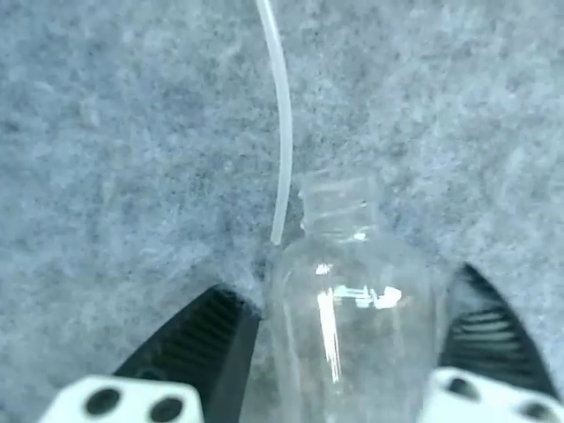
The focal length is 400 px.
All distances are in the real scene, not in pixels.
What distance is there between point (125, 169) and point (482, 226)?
0.344 feet

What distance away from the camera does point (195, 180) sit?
0.108m

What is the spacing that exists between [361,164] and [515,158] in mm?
46

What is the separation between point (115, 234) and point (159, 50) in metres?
0.050

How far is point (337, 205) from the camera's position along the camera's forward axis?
0.374 feet

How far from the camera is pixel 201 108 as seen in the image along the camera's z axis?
0.103 m

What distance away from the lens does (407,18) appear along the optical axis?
102mm

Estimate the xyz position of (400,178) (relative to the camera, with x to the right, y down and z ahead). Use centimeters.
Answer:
(3.4, -0.9, 11.4)

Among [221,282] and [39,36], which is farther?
[221,282]

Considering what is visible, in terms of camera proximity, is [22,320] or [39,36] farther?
[22,320]

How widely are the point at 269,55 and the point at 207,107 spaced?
0.067 ft

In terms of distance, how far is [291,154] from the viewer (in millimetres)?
109

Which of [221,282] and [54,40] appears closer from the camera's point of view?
[54,40]

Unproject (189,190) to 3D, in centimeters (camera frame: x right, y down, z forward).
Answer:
(-2.5, -0.5, 10.8)

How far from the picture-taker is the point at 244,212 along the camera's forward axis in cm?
11.2

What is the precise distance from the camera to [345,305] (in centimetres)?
11.1

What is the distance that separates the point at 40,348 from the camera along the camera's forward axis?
0.386 ft

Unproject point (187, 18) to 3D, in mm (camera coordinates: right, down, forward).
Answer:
(-23, -46, 96)

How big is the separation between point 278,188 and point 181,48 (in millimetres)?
43

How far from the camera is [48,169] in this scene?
103 millimetres

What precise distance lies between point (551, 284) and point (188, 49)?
0.132m
